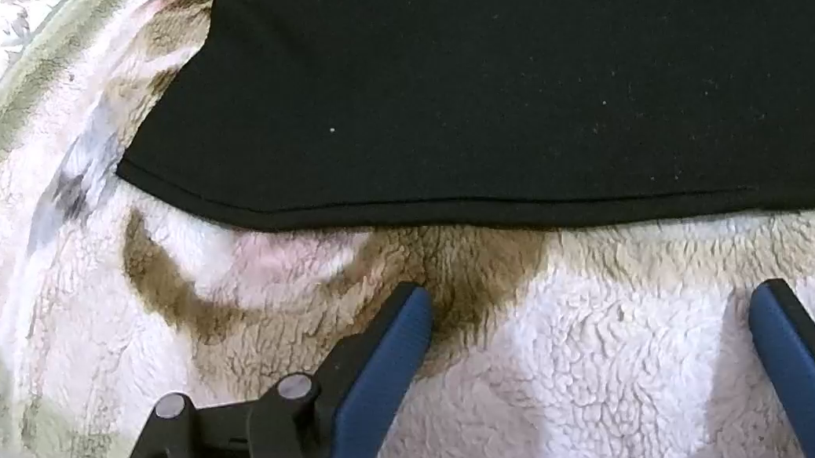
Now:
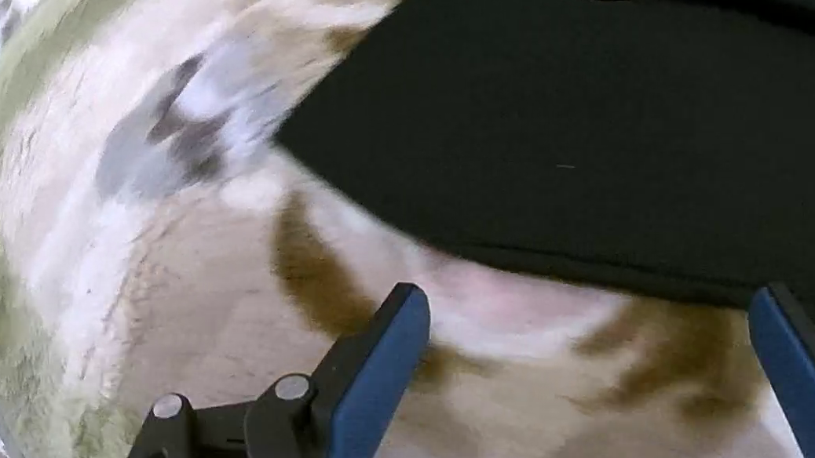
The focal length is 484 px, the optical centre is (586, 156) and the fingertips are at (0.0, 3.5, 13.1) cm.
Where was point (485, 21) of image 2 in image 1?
[277, 24]
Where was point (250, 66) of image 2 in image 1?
[106, 124]
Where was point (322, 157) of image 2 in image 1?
[148, 177]
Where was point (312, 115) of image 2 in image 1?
[138, 146]
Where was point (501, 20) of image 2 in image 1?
[291, 19]
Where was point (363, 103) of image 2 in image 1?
[176, 125]
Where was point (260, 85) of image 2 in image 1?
[108, 136]
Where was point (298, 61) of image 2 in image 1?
[134, 108]
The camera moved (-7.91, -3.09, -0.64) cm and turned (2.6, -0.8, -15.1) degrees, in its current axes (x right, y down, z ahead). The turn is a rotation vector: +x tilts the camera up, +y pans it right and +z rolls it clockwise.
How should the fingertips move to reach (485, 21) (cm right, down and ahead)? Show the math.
Match in image 1: (277, 24)
Lens distortion: too large to triangulate
Depth by eye ≈ 19.8 cm
Right of the camera ≈ -4.3 cm
Down from the camera ≈ -5.8 cm
Offset = (right, down, depth) - fingertips = (-4.3, -5.8, 19.8) - (0.0, 3.5, 13.1) = (-4.3, -9.3, 6.7) cm
Would closing now pinch that exact spot? no
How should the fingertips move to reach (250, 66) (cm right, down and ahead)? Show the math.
Match in image 1: (106, 124)
Lens distortion: too large to triangulate
Depth by eye ≈ 14.6 cm
Right of the camera ≈ -12.5 cm
Down from the camera ≈ -3.4 cm
Offset = (right, down, depth) - fingertips = (-12.5, -3.4, 14.6) - (0.0, 3.5, 13.1) = (-12.5, -6.9, 1.5) cm
Would closing now pinch that exact spot? no
